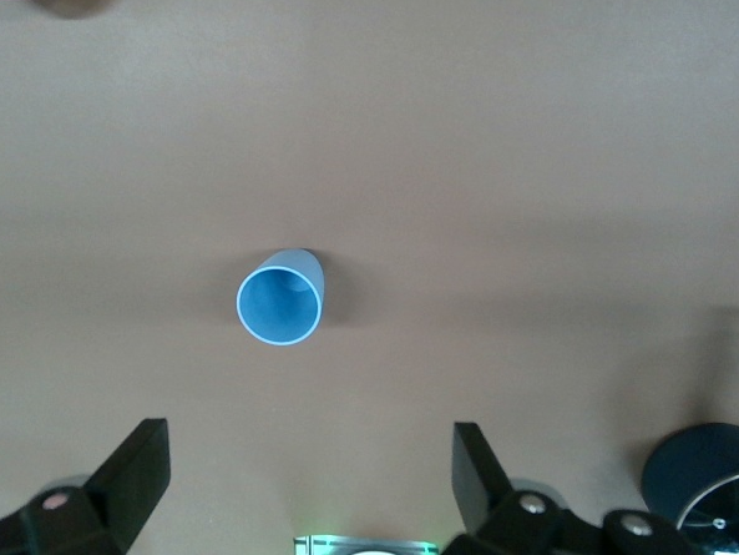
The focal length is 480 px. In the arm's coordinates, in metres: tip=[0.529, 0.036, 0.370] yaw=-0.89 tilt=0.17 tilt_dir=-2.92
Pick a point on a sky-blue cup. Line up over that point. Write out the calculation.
Sky-blue cup: at (282, 296)
Where the gripper would land: (358, 221)
Error right in the picture: about -0.083 m
Error up in the picture: about -0.077 m
Picture right, in the arm's axes = (cos(yaw), sin(yaw)) = (cos(-0.89), sin(-0.89)) = (0.629, -0.777)
Picture up, in the arm's axes = (-sin(yaw), cos(yaw)) = (0.777, 0.629)
Move = error right * picture right + error up * picture up = -0.083 * (0.629, -0.777) + (-0.077) * (0.777, 0.629) = (-0.112, 0.016) m
Goal = tip + move = (0.529, 0.036) + (-0.112, 0.016) = (0.417, 0.052) m
Length of the move = sqrt((-0.112)^2 + 0.016^2) = 0.113 m
Lined up already (within 0.02 m)? 0.113 >= 0.02, so no
